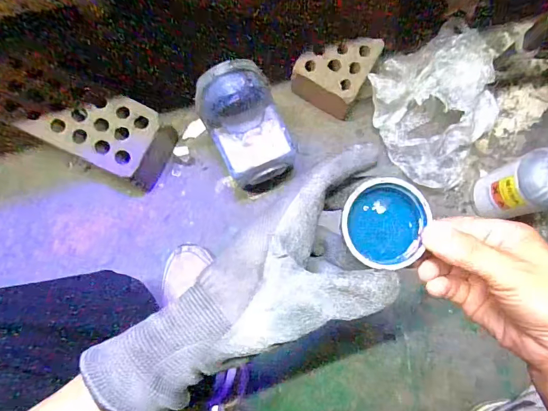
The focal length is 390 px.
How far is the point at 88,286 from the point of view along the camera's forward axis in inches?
17.54

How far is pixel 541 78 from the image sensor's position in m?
0.678

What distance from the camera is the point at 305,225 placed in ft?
0.740

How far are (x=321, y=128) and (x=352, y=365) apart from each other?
0.414 meters

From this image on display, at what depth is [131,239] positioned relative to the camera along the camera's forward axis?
0.668m

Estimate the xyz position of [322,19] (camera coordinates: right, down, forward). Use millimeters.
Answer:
(99, -348, 768)

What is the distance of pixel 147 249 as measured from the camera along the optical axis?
0.663 m

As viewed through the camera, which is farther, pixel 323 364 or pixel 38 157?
pixel 38 157

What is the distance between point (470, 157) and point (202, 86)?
0.465 meters

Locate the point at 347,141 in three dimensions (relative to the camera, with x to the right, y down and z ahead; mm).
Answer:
(136, -111, 697)

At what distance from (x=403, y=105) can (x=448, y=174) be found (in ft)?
0.446

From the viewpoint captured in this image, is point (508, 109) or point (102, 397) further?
point (508, 109)

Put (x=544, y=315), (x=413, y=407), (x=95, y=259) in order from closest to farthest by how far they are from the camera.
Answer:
1. (x=544, y=315)
2. (x=413, y=407)
3. (x=95, y=259)

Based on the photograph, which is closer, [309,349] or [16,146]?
[309,349]

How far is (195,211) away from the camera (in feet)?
2.242

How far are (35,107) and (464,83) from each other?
2.080 feet

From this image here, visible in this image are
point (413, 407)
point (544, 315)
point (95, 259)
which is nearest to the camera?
point (544, 315)

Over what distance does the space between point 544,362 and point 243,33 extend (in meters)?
0.724

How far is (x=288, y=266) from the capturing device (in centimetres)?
21.7

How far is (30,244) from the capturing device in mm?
675

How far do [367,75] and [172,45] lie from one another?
0.334 metres

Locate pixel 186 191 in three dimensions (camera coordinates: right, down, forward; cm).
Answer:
(-13.8, -1.9, 68.7)

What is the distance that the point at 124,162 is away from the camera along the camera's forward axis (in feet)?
1.974
